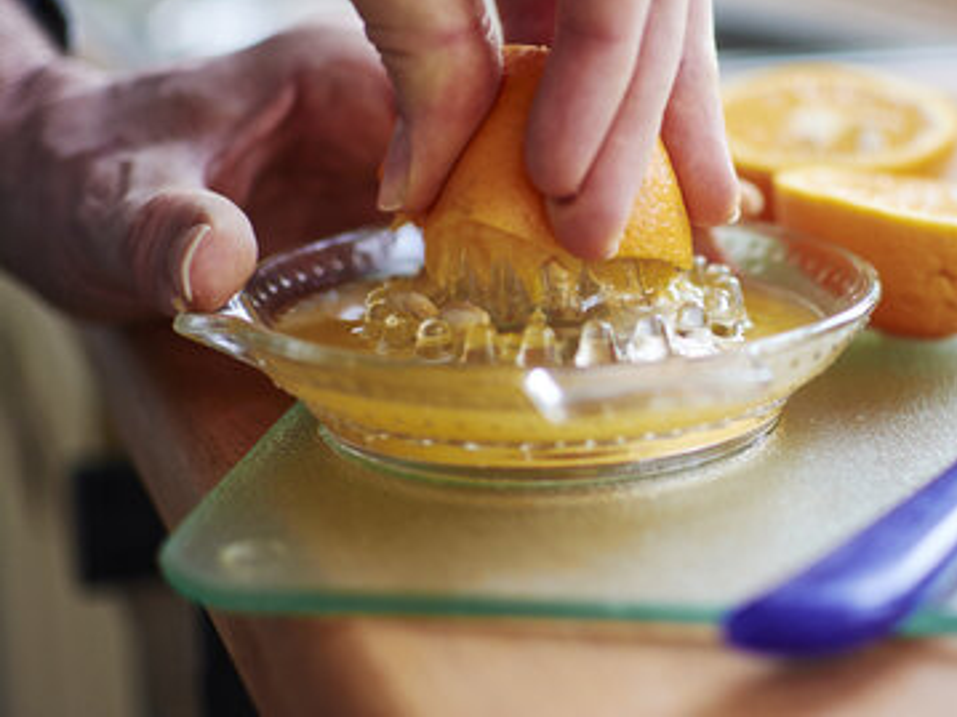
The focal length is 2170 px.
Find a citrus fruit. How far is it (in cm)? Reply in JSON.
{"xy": [926, 243], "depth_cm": 54.0}
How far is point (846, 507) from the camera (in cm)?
45.4
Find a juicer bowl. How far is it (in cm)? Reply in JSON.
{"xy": [542, 395], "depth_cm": 44.5}
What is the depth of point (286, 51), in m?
0.618
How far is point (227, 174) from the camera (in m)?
0.600
